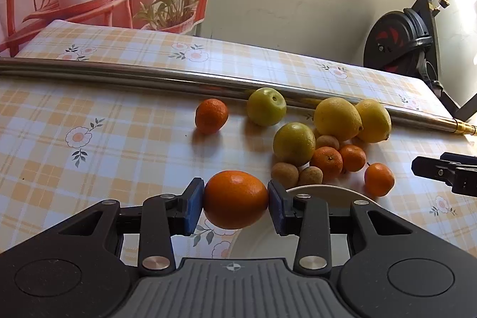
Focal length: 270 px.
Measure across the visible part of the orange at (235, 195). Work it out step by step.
Physical size ≈ 3.1 cm
Endpoints: (235, 170), (235, 229)
Apparent size = 229 − 170 = 59 px
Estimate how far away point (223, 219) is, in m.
0.13
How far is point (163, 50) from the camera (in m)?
0.42
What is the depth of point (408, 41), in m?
1.04
